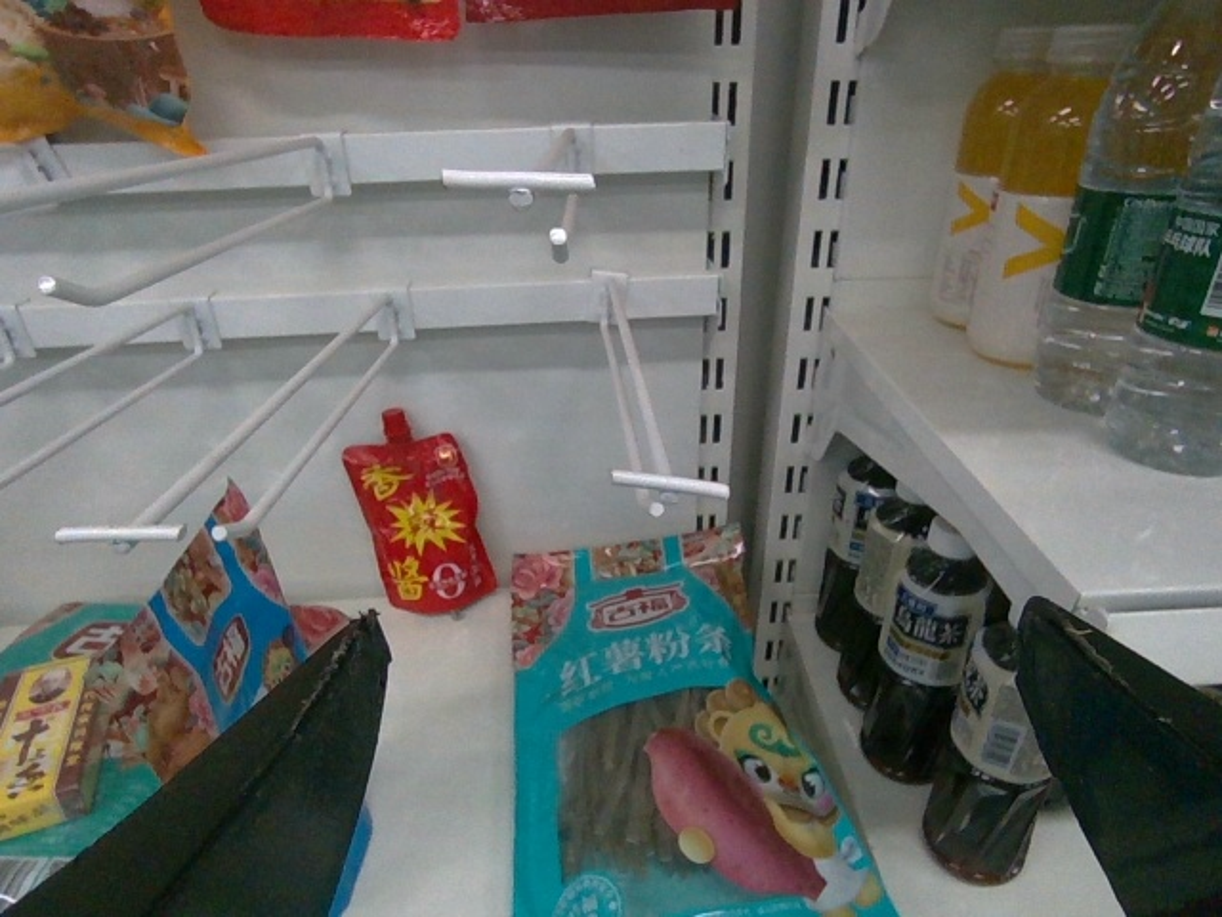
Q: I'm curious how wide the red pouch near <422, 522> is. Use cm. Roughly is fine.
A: 9
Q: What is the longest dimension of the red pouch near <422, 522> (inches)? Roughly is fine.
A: 7
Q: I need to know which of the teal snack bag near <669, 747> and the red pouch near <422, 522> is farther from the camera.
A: red pouch
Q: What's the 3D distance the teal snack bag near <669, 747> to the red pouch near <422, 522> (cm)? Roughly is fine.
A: 28
